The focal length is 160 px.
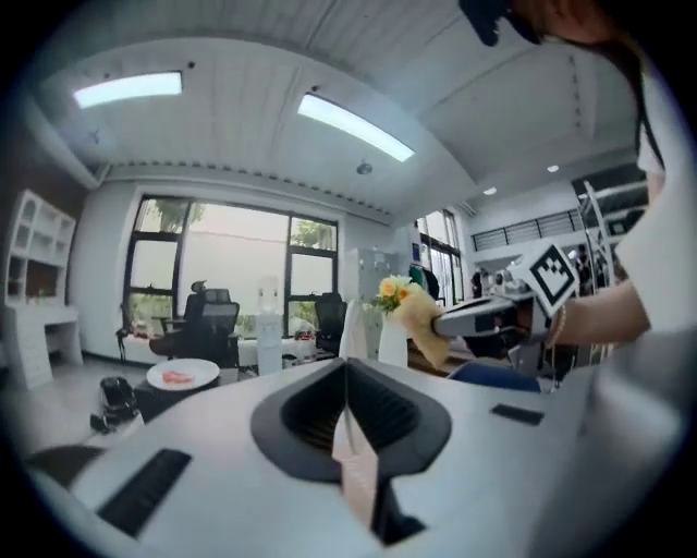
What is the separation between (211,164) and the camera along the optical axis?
167.8cm

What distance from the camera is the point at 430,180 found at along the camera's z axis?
7.302 feet

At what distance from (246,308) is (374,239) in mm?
2567

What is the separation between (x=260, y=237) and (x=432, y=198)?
3.073 meters

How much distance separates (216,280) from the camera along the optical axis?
2054 millimetres

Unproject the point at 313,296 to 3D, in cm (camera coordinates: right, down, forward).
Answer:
(-55.0, 32.6, 271.9)

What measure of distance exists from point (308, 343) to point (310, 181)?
8.047ft

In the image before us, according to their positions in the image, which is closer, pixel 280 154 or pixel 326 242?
pixel 280 154

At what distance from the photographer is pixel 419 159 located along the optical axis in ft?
6.041

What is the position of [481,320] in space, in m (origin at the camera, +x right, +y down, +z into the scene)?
(0.164, 0.052, 0.162)

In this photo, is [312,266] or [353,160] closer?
[353,160]

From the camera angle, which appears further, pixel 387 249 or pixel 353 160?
pixel 387 249

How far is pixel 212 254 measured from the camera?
205.8 cm

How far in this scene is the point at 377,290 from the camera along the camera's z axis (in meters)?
2.598

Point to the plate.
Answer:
[183, 375]

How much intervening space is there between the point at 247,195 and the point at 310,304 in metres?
2.007

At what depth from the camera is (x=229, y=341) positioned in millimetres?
1394

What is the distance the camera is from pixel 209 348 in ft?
4.310
